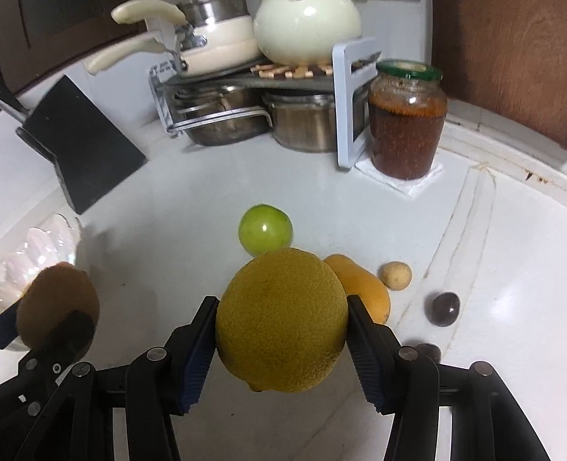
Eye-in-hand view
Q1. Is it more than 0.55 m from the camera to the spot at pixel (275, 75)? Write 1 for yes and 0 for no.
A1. 0

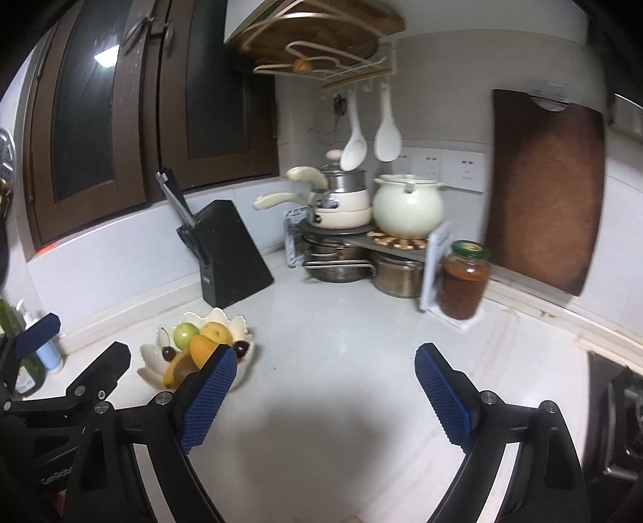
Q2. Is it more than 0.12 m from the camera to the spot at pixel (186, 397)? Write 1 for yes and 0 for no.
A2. 0

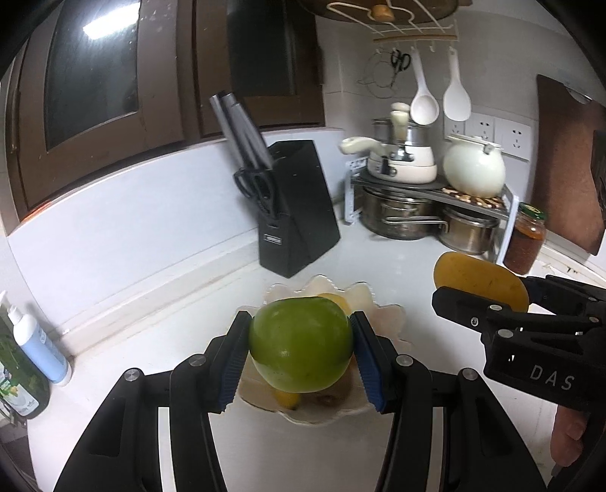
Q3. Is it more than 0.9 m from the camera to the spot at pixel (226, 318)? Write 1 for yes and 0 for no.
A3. 0

